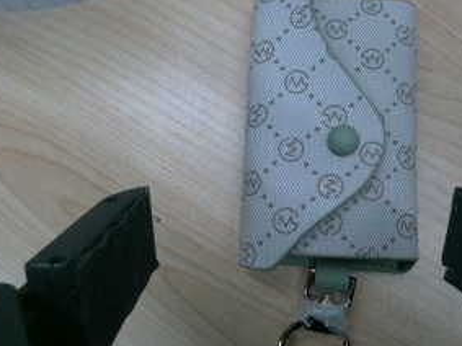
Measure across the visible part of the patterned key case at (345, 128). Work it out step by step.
Physical span ≈ 6.2 cm
Endpoints: (246, 126), (416, 130)
Apparent span = sqrt((416 - 246)^2 + (130 - 126)^2) = 170 px
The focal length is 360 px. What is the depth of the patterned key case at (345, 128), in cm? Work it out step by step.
Distance from the camera = focal length * physical span / apparent span = 360 * 6.2 / 170 = 13.1 cm
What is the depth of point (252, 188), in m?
0.122
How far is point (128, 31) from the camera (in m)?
0.154
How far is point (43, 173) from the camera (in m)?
0.145
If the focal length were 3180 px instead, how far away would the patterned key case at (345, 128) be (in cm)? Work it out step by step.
Distance from the camera = focal length * physical span / apparent span = 3180 * 6.2 / 170 = 116.0 cm
